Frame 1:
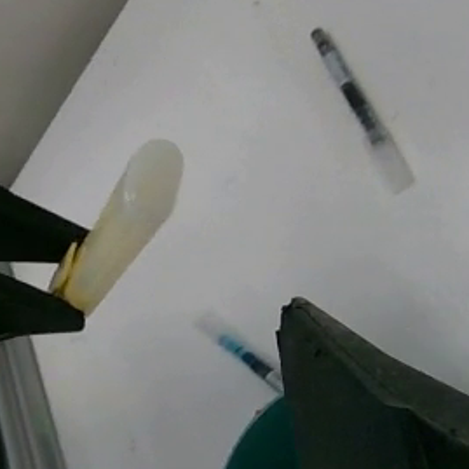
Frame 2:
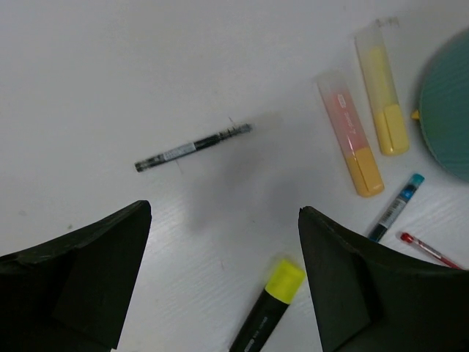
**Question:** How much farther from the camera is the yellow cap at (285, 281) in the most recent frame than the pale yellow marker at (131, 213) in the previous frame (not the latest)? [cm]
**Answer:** 7.3

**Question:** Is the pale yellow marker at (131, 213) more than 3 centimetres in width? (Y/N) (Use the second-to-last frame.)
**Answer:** N

